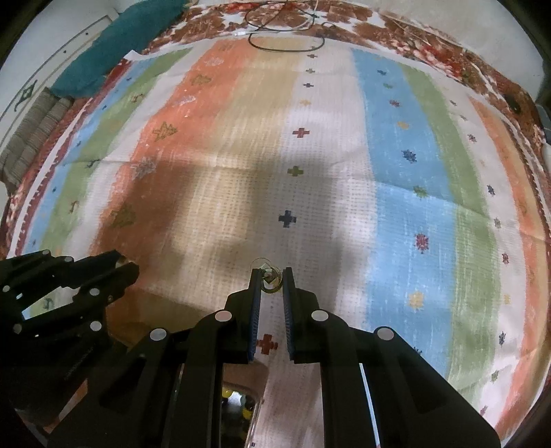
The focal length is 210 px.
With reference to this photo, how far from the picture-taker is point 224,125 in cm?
24.7

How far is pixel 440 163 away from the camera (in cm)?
21.5

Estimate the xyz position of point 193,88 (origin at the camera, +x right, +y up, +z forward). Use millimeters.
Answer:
(-138, 231, 285)

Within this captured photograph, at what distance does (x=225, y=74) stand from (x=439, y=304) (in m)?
0.45

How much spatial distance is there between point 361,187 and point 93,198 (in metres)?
0.35

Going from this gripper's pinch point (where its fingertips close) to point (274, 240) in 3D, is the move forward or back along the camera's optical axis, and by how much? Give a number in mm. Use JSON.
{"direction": "forward", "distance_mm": 62}

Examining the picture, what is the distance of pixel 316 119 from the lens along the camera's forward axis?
24.3 cm

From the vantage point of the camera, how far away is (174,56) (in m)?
0.36

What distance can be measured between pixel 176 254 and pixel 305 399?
0.18 metres

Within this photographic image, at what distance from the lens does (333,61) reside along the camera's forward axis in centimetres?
30.5

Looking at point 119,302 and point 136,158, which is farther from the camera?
point 136,158

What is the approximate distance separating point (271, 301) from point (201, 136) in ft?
0.69

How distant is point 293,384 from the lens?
142 millimetres

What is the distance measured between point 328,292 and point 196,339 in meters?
0.13

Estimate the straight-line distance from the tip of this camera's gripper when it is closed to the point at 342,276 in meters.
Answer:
0.07

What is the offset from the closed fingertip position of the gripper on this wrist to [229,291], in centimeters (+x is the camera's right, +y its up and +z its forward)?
(-4.1, -2.1, 4.8)

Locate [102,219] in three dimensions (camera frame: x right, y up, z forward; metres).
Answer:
(-0.218, 0.008, 0.203)

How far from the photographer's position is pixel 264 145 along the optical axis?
0.23 m

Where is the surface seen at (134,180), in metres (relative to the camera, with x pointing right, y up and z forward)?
(-0.179, 0.058, 0.222)

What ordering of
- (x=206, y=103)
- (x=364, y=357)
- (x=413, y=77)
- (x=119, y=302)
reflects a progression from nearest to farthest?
(x=364, y=357), (x=119, y=302), (x=206, y=103), (x=413, y=77)

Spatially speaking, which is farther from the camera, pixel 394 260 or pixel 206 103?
pixel 206 103

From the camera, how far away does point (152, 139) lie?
24.6 cm

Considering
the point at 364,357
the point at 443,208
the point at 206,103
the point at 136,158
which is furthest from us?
the point at 206,103

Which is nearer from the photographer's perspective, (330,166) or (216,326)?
(216,326)

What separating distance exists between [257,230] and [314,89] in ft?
0.77

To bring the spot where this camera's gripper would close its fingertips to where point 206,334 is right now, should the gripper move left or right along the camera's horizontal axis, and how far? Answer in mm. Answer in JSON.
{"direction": "left", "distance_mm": 26}

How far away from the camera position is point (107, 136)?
266 mm
